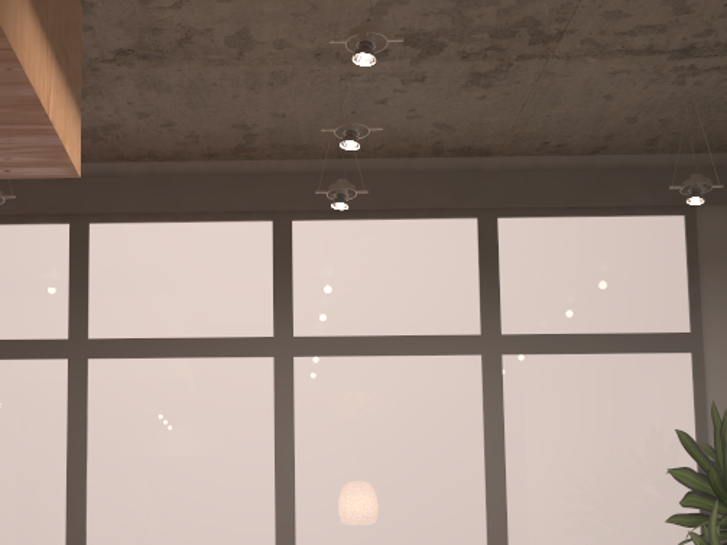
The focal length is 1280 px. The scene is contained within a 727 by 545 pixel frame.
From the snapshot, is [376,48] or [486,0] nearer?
[376,48]

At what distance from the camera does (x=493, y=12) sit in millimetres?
4894

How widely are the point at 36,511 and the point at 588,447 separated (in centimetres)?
270

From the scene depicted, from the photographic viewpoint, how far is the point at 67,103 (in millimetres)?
3854

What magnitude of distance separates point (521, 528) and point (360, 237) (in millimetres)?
1624

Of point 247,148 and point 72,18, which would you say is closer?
point 72,18

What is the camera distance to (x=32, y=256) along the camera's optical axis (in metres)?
6.31

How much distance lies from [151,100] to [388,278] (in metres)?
1.52

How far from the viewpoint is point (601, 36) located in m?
5.16

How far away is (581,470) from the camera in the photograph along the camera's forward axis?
6.24 metres

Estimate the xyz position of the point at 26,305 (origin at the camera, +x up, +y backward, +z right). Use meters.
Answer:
(-0.16, -6.25, -1.68)

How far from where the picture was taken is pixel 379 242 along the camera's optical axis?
6436mm

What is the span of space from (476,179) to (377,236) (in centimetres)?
56

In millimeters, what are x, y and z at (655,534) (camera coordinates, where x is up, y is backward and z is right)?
(-1258, -6198, 1395)

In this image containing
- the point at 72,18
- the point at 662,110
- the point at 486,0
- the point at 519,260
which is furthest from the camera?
the point at 519,260

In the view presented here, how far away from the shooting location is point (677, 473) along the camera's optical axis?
5.75 meters

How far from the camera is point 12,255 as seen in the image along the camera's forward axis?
6.30 metres

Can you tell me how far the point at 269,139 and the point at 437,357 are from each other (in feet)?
4.39

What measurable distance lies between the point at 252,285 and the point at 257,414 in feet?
2.12

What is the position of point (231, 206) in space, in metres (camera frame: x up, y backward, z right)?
(0.33, -6.38, -0.66)

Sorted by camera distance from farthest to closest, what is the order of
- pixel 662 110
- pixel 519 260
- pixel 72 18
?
pixel 519 260, pixel 662 110, pixel 72 18

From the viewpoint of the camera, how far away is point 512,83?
5.60m

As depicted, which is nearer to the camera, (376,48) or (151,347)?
(376,48)
